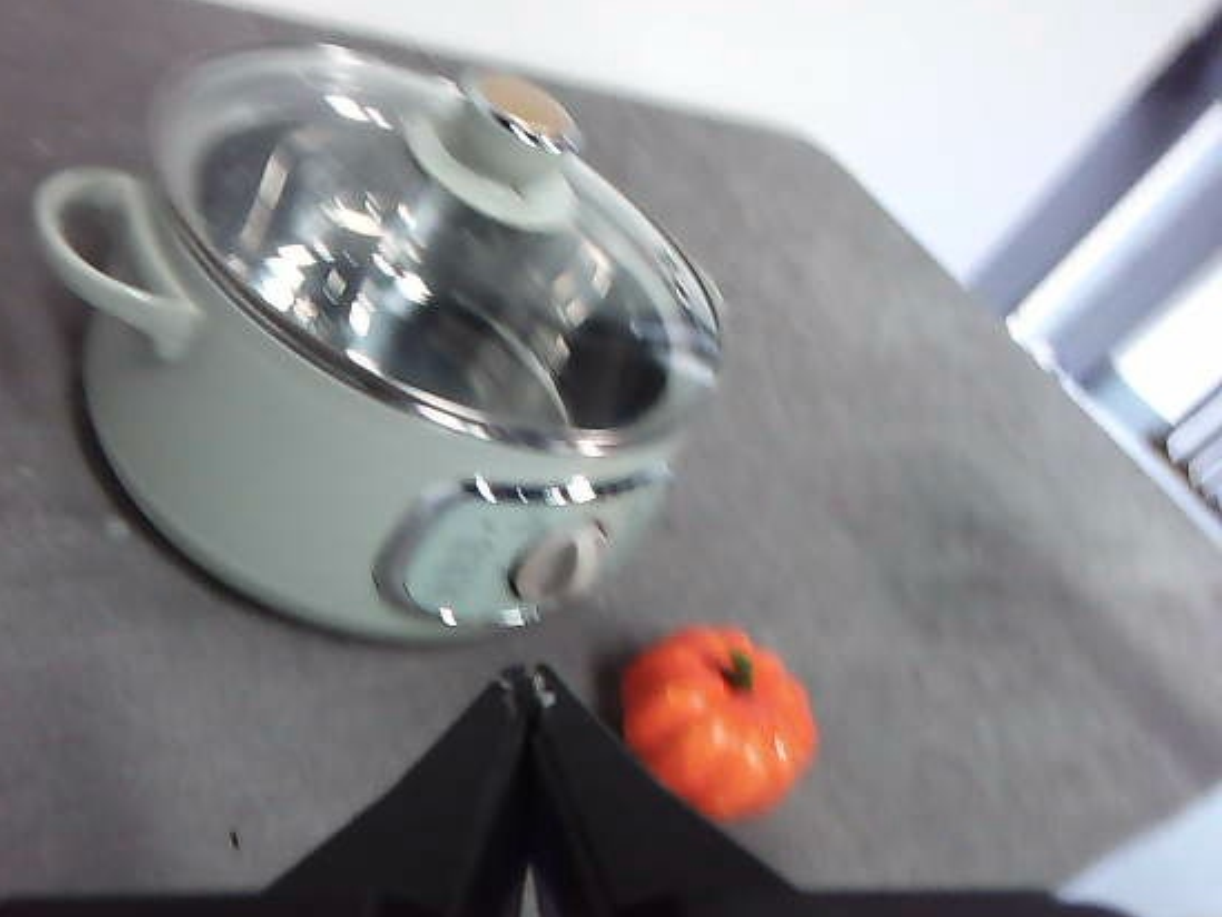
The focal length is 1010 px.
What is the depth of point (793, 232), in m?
0.973
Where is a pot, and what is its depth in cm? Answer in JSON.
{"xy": [363, 383], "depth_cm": 31.5}
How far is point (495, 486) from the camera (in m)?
0.339
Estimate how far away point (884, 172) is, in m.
1.354
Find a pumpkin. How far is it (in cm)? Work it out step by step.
Location: (720, 722)
Endpoints: (647, 648), (789, 790)
Apparent size = sqrt((789 - 647)**2 + (790 - 648)**2) = 201 px
Real size ~ 8.1 cm
Depth = focal length * real size / apparent size = 1010 * 8.1 / 201 = 40.7 cm
